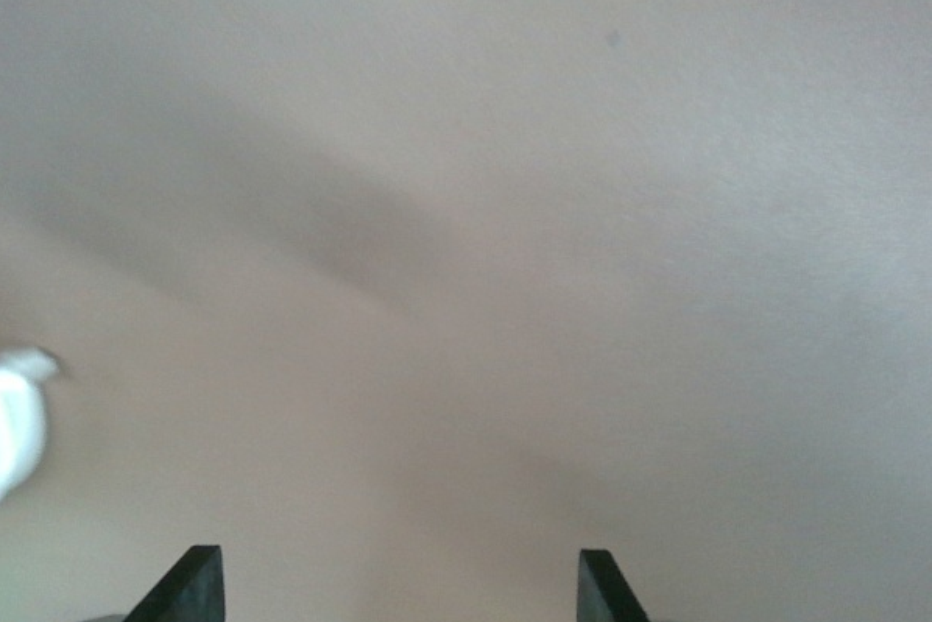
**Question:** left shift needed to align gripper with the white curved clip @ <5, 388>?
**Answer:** yes

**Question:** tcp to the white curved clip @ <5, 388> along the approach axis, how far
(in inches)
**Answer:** approx. 5.3 inches

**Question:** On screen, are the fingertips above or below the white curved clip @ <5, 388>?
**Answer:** below

